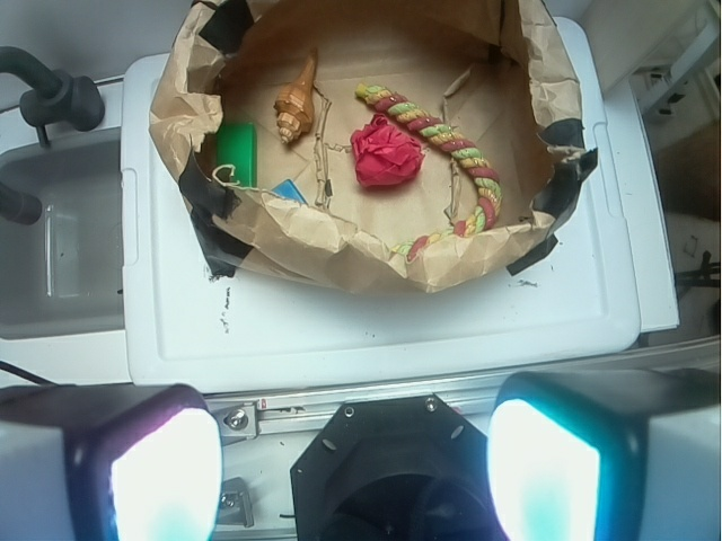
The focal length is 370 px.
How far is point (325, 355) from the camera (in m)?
0.29
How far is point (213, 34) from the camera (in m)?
0.22
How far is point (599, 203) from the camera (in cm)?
29.5
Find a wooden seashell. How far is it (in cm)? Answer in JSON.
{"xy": [295, 102], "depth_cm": 28.9}
